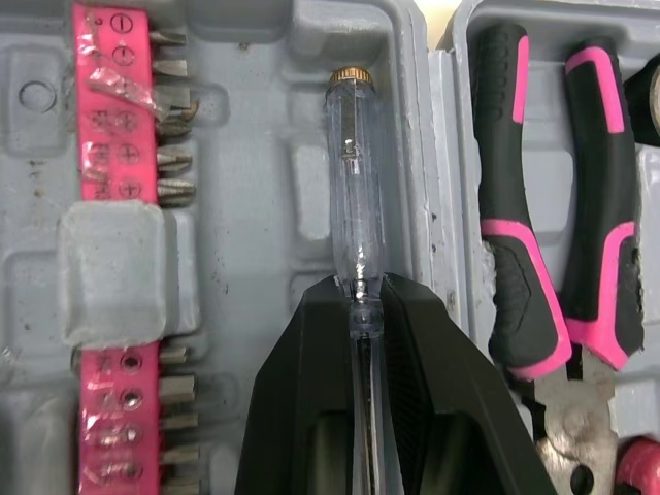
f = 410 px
> How far away from the viewer does the point at (78, 36) sit? I need it in cm.
8.9 cm.
> What's the spatial distance between the point at (501, 134) and the point at (78, 36)? I need it in cm.
10.5 cm.
> depth from camera for the point at (96, 333)
I need it in cm.
8.5 cm.
> What distance separates the point at (114, 164) from the camera? I need it in cm.
8.9 cm.
> Depth reading at the point at (83, 196)? I need it in cm.
8.7 cm.
> Relative to the camera, is the point at (501, 134) nearer than the point at (416, 469)?
No.
> Distance, the point at (416, 469) to the point at (107, 172)? I need it in cm.
8.6 cm.
